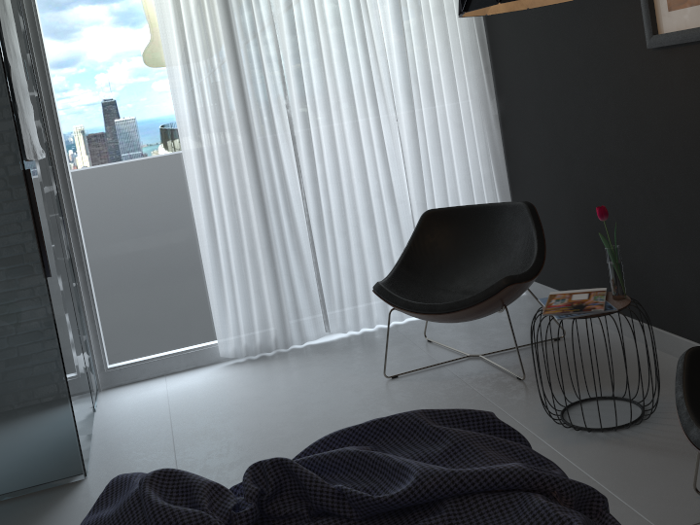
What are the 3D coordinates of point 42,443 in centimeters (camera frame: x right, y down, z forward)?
(-123, 72, 353)

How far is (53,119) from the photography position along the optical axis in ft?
14.7

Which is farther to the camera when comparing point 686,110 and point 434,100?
point 434,100

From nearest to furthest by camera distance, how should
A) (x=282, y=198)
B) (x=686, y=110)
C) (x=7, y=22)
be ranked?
(x=686, y=110), (x=7, y=22), (x=282, y=198)

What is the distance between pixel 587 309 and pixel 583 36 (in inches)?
57.4

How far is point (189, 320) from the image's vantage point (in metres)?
4.86

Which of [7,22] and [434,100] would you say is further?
[434,100]

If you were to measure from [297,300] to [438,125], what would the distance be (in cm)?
130

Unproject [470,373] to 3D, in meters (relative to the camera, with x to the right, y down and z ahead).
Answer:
(0.55, 0.51, 4.02)

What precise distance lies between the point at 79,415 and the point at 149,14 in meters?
2.16

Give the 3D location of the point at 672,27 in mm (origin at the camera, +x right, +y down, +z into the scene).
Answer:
(1252, -909, 3249)

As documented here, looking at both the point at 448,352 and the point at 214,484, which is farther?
the point at 448,352

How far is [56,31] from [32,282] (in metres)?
1.68

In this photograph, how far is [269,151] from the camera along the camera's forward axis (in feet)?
15.5

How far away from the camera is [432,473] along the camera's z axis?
1644 millimetres

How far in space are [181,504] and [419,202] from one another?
3393 mm

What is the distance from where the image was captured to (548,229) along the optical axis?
471cm

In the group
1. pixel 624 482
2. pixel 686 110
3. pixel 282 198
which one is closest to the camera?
pixel 624 482

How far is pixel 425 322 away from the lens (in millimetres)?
4970

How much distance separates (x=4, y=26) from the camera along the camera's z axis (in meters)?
3.42

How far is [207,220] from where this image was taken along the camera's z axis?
15.3 ft

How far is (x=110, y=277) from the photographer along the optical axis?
4724 millimetres

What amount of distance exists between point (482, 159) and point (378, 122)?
2.26 ft
